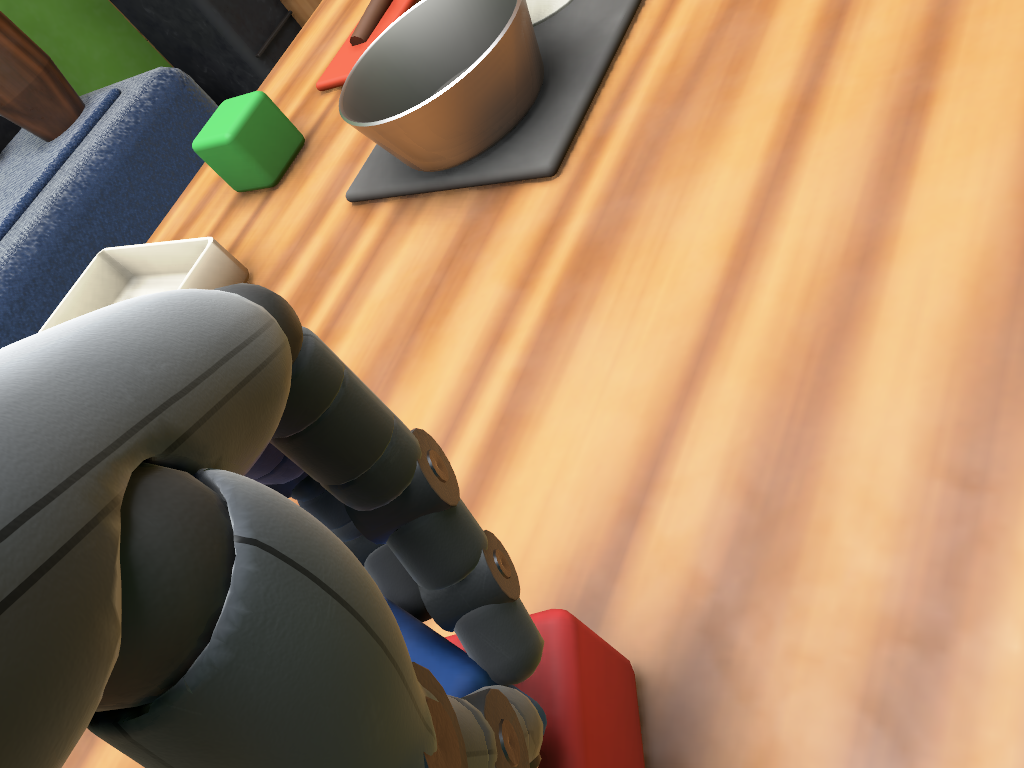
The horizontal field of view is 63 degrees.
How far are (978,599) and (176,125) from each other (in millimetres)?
2049

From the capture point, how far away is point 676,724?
239 mm

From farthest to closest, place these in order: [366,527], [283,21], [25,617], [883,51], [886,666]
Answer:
[283,21] → [883,51] → [886,666] → [366,527] → [25,617]

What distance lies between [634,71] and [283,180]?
0.902 ft

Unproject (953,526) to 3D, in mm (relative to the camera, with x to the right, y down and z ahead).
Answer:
(121, 39, 230)

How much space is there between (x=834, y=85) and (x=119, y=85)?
6.845 ft

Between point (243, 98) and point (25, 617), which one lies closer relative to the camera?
point (25, 617)

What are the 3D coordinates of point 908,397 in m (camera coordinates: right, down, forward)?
(0.122, 0.004, 0.258)

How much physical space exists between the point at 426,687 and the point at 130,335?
6.1 cm

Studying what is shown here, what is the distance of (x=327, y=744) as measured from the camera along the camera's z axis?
0.092 m

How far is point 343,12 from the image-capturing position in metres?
0.736

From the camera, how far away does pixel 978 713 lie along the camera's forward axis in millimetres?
203

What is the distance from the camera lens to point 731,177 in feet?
1.169

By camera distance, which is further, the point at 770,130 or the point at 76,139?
the point at 76,139

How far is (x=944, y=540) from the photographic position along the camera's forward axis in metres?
0.229

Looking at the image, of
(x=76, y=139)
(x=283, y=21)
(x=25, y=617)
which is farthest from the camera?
(x=283, y=21)

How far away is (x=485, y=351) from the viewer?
1.231 feet

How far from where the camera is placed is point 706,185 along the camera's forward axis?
1.187ft

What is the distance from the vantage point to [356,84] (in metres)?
0.491

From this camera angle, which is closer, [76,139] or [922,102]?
[922,102]

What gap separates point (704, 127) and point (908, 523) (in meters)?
0.216

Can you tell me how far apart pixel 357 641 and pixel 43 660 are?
3.6 centimetres

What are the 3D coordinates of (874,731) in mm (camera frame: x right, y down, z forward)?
(91, 87, 212)
